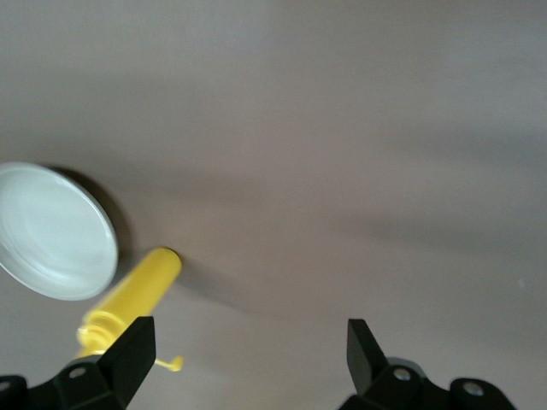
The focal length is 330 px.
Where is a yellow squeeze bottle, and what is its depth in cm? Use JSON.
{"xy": [133, 298], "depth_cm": 33.9}
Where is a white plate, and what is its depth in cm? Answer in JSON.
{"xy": [57, 238], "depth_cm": 45.3}
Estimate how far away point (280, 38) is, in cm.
32.1
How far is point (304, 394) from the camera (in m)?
0.501
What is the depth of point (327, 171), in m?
0.364
